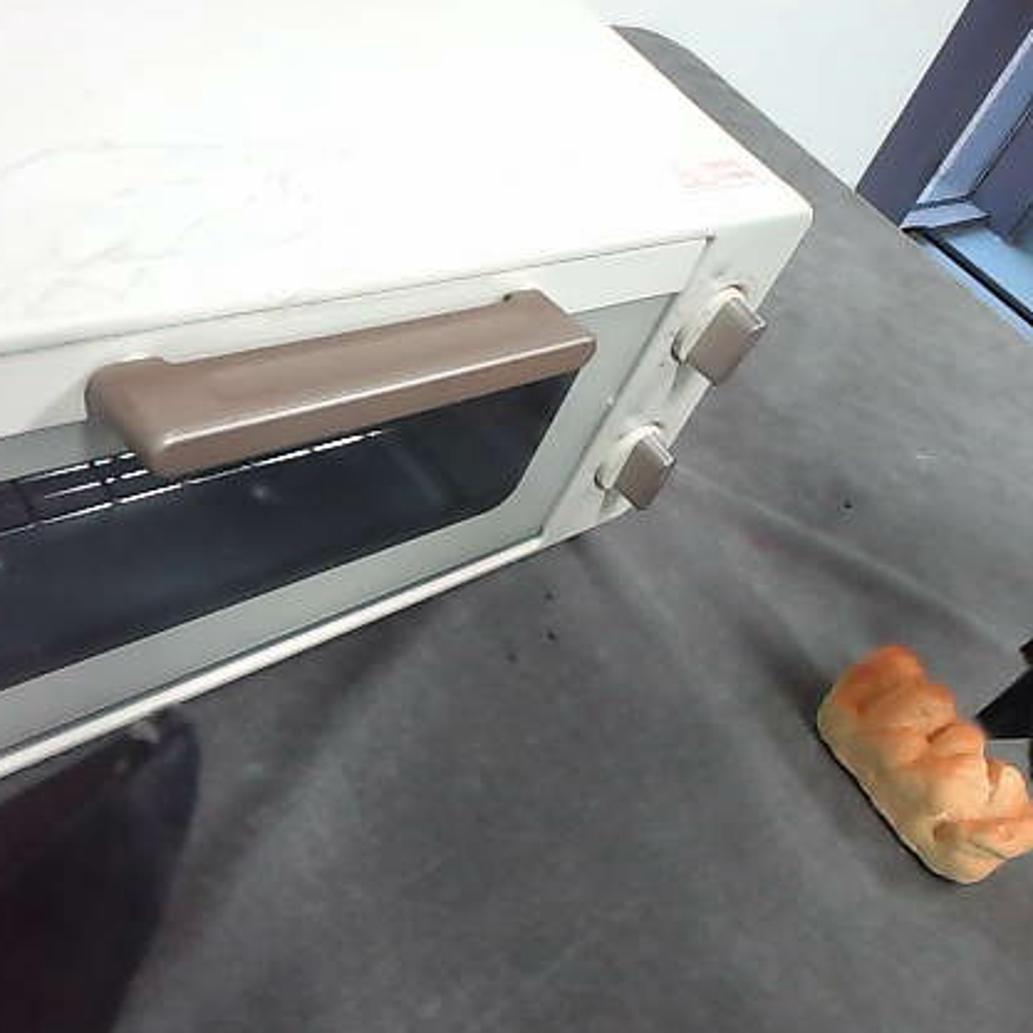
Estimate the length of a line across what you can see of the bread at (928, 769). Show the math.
Actual size ≈ 5.9 cm
Opposite edges: (877, 814), (977, 726)
Size in pixels = √((977 − 877)² + (814 − 726)²) = 133 px
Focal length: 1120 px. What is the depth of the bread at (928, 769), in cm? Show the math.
Depth = focal length × actual size ÷ size in pixels = 1120 × 5.9 ÷ 133 = 49.7 cm
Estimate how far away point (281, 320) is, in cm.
26.4
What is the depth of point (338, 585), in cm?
39.7
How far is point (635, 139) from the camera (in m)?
0.395
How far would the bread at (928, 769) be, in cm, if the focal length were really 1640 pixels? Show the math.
Depth = focal length × actual size ÷ size in pixels = 1640 × 5.9 ÷ 133 = 72.8 cm
